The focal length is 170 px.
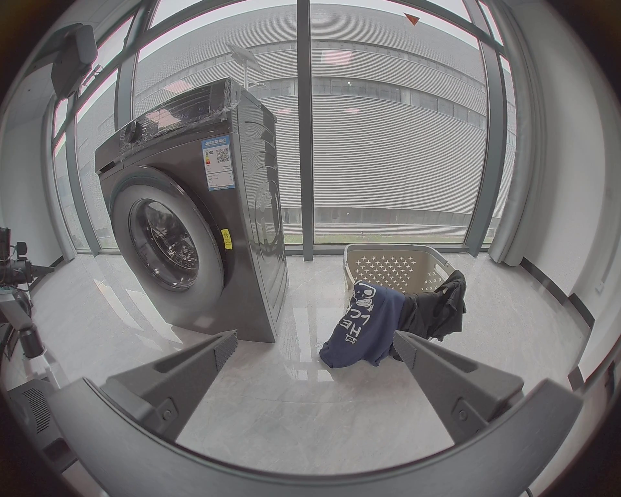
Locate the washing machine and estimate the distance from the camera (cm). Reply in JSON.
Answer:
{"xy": [193, 214], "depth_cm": 31.4}

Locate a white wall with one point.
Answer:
[575, 194]

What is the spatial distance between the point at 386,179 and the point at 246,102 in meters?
1.01

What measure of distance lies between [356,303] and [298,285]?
574mm

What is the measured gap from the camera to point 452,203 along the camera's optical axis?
110.2 centimetres

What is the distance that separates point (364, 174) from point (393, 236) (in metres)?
0.54

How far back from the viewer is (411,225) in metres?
1.20

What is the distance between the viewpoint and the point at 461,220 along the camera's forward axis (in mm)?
1165

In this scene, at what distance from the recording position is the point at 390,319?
0.40 metres

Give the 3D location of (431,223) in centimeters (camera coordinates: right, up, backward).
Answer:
(98.7, 20.7, -119.1)

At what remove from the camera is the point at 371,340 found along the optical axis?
0.44 metres

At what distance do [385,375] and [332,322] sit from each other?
31.5cm

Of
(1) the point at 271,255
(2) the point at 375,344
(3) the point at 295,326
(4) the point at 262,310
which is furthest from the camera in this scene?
(3) the point at 295,326

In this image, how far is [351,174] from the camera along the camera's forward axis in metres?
1.04

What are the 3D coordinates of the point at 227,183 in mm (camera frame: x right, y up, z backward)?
(-177, 139, -323)

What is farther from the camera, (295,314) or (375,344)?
(295,314)

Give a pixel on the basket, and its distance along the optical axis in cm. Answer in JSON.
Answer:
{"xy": [394, 266], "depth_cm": 65.5}

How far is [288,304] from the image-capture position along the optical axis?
2.716 feet

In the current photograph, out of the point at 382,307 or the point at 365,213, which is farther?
the point at 365,213

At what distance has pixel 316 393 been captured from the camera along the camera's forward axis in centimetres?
45.5
